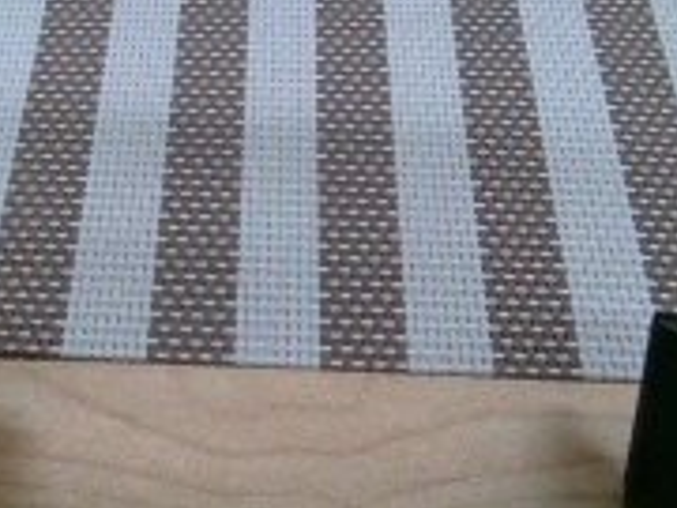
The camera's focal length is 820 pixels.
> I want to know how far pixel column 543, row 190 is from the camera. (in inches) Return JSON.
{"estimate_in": 4.9}
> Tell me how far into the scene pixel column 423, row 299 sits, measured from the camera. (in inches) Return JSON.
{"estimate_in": 4.5}
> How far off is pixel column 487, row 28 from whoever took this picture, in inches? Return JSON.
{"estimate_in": 5.6}
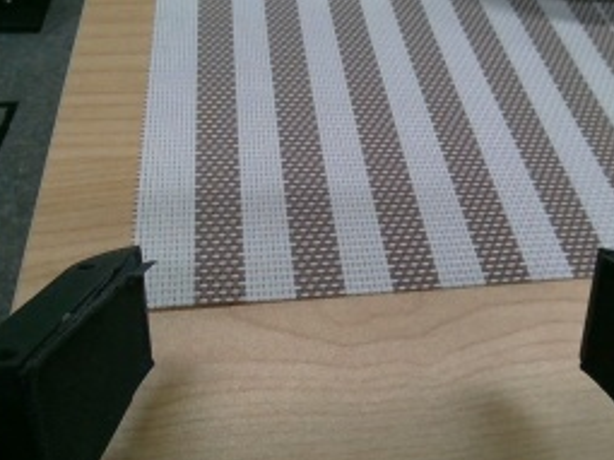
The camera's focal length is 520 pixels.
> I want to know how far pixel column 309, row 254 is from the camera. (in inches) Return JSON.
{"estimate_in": 4.9}
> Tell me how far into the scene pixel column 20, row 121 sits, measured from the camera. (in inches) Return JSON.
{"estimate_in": 41.4}
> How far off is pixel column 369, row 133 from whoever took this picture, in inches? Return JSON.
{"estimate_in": 5.9}
